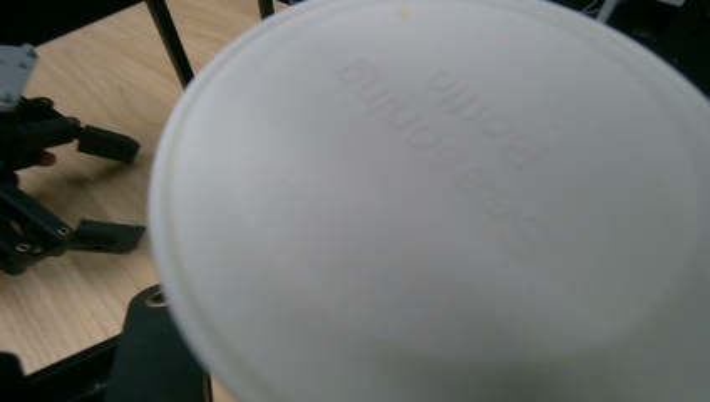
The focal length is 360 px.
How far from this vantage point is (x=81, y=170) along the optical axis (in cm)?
28.0

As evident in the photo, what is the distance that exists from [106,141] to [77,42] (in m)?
0.216

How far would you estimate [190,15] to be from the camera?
16.16 inches

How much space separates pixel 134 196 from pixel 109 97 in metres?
0.130

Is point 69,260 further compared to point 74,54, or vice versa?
point 74,54

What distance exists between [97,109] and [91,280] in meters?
0.174

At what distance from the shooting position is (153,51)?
37.3 centimetres

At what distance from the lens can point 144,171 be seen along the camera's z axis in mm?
277

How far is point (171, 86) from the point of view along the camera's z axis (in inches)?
13.31

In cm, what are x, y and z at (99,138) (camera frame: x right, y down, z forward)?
(-17.6, -4.4, 25.1)

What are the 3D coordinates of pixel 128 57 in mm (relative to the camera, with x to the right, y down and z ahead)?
(-229, -147, 366)

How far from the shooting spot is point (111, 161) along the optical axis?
284 mm

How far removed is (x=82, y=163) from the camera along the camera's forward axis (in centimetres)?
28.4

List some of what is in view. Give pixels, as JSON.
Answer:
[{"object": "round white lid", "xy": [436, 201]}]

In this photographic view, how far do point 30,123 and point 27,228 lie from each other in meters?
0.068

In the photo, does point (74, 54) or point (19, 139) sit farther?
point (74, 54)

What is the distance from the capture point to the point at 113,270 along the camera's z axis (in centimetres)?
23.0
